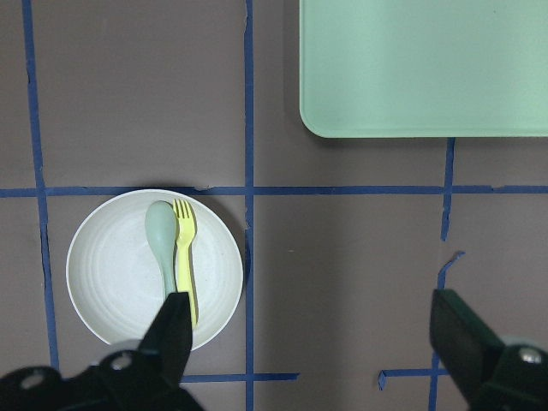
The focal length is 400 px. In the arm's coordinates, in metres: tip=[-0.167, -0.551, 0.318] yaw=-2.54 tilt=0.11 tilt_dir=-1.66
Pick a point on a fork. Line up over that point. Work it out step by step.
Fork: at (183, 210)
Going straight down, the gripper lands at: (277, 204)
Offset right in the image ≈ -0.108 m
Offset up in the image ≈ -0.002 m
Image right, in the arm's axes = (cos(yaw), sin(yaw)) = (cos(-2.54), sin(-2.54)) = (-0.824, -0.566)
Image up, in the arm's axes = (-sin(yaw), cos(yaw)) = (0.566, -0.824)
Move = offset right · image right + offset up · image up = -0.108 · (-0.824, -0.566) + (-0.002) · (0.566, -0.824) = (0.088, 0.063) m
Target = tip + move = (-0.167, -0.551) + (0.088, 0.063) = (-0.079, -0.488) m
Distance to move = √(0.088² + 0.063²) = 0.108 m
Lined up already (within 0.02 m)? 0.108 ≥ 0.02, so no
